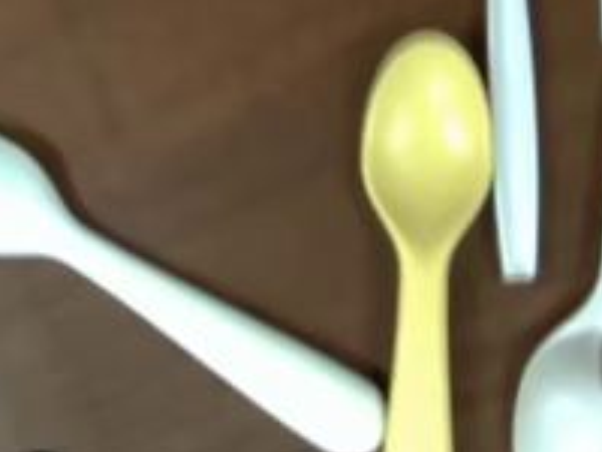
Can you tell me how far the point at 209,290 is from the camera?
0.903 feet

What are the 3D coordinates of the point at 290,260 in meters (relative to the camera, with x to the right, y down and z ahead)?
(-0.004, 0.009, 0.272)

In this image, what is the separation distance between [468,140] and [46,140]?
118 millimetres

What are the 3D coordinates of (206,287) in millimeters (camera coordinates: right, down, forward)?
(-27, 17, 275)

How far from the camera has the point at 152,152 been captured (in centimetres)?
27.4

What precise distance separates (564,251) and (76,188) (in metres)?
0.134

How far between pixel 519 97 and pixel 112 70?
111 mm

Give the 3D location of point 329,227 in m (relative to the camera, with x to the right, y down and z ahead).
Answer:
(0.007, 0.000, 0.270)

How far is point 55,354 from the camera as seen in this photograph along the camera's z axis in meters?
0.282

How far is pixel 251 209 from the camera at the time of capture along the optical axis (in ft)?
0.892

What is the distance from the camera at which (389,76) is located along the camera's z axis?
0.854 ft

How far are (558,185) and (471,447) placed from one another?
0.237ft

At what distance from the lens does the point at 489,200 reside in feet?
0.870

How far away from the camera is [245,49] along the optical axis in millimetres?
269

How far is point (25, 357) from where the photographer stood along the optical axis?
0.283 meters

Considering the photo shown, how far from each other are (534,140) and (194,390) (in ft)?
0.375

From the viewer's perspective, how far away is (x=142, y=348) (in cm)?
27.9

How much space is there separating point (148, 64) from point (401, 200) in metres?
0.080
